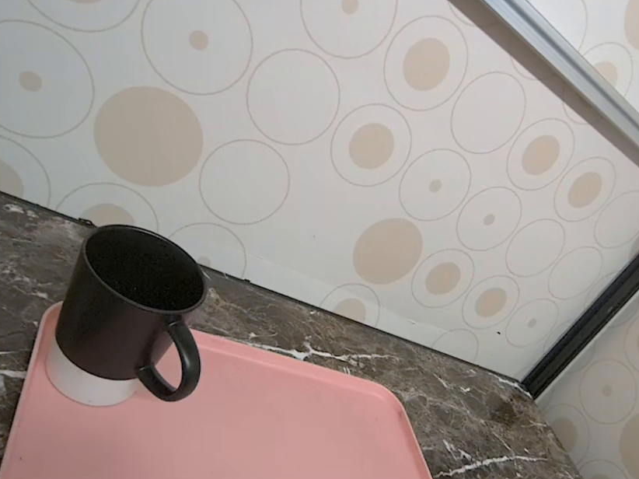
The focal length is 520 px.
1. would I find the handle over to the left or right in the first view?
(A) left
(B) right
A
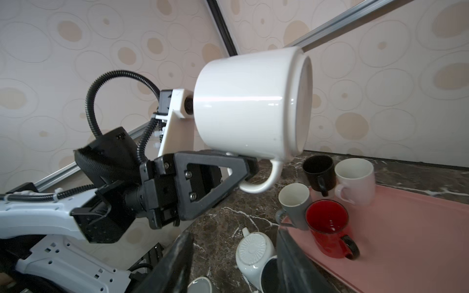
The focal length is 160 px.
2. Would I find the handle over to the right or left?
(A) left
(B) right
B
